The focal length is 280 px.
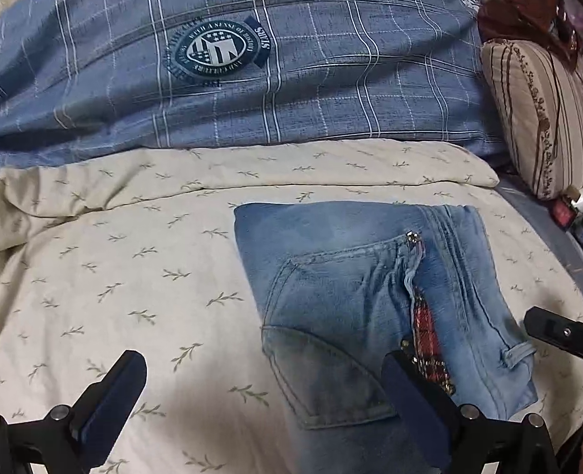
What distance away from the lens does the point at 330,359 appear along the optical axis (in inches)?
5.31

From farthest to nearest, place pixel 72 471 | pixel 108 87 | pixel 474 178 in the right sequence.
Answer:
1. pixel 474 178
2. pixel 108 87
3. pixel 72 471

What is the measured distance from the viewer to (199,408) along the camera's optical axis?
15.0 cm

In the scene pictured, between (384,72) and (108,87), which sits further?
(384,72)

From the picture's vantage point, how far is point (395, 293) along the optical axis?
15.8cm

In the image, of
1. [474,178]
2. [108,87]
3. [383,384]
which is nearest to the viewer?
[383,384]

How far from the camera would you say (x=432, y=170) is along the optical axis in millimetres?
362

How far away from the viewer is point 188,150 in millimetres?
378

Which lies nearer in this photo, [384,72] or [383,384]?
[383,384]

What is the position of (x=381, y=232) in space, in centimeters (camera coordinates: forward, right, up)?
(19.9, 6.6, 0.4)

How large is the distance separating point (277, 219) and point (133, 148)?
29.6 cm

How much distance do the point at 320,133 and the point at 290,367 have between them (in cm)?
35.1

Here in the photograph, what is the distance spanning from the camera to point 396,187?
343mm

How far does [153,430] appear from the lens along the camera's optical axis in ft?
0.441

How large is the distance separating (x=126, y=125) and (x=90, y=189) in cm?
10.9

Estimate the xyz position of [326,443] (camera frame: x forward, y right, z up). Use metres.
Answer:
(0.110, 0.020, -0.101)

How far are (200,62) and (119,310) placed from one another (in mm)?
341

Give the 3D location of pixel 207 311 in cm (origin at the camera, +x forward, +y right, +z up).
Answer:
(20.3, -6.5, -5.7)

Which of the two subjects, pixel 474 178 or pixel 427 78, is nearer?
pixel 474 178

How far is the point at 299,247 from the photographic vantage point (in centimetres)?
19.1

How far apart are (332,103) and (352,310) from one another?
362 millimetres

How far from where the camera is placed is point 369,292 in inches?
6.37

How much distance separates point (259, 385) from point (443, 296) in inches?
5.43
